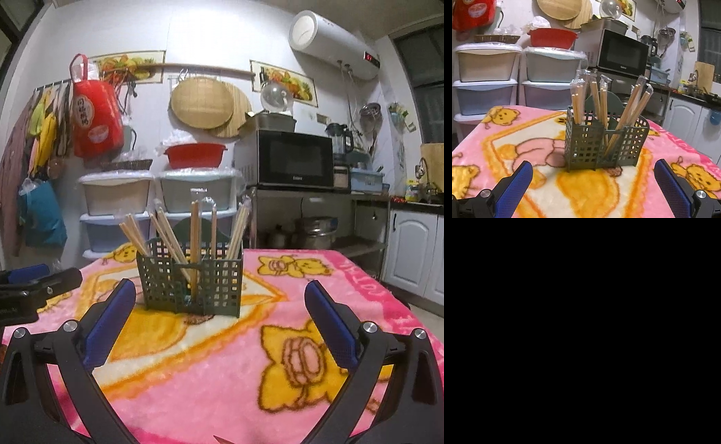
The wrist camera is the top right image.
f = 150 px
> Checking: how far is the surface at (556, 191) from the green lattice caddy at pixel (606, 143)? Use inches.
5
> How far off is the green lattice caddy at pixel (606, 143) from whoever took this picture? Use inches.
12
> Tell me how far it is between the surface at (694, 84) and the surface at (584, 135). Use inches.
79
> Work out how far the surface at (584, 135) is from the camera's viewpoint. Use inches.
11
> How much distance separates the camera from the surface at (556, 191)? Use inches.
9
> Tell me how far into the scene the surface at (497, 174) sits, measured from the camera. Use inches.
9
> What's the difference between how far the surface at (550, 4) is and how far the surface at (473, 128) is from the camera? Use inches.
12
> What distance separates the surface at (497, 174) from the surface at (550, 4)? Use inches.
44
